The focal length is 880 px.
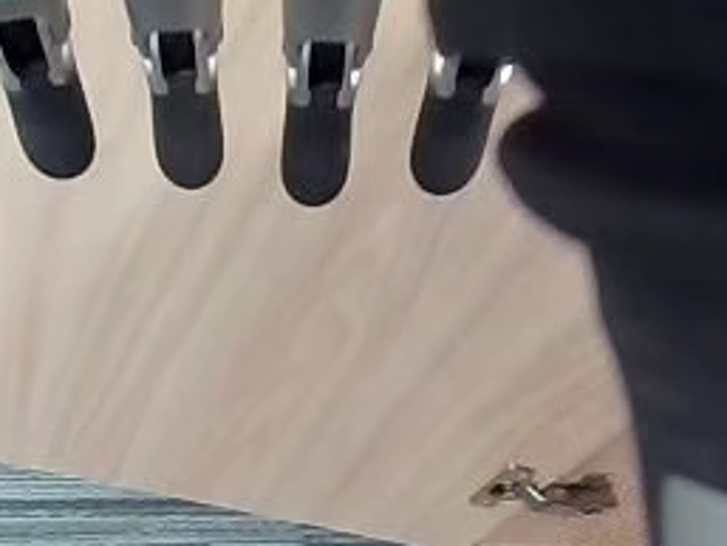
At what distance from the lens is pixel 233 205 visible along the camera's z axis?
0.36 meters

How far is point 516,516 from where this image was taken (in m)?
0.60

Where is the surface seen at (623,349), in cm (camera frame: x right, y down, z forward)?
(1.8, 0.6, 6.8)

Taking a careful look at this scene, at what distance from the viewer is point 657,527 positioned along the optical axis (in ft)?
0.24

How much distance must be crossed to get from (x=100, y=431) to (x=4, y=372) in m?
0.07

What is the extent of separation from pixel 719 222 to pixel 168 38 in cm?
12.3

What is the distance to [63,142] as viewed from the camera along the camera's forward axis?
0.532 ft

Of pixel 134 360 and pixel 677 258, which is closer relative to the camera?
pixel 677 258

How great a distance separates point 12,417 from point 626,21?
49.3cm

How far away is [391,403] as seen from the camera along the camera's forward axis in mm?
479

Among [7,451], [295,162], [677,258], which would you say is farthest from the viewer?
[7,451]

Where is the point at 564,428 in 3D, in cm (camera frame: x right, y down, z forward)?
(10.7, 8.7, 50.3)

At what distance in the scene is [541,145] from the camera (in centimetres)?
6.6

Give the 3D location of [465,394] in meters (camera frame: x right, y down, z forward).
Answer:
(0.051, 0.065, 0.473)

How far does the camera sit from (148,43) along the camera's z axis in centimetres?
16.2

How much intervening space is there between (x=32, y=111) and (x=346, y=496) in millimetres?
448

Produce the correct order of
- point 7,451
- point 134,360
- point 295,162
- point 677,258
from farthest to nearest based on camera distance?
point 7,451 → point 134,360 → point 295,162 → point 677,258

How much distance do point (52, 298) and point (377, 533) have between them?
1.003 ft

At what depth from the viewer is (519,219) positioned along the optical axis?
0.38 meters

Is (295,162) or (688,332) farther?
(295,162)

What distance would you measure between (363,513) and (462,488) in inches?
2.79

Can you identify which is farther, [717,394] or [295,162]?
[295,162]

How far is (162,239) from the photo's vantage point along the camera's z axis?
0.37 m
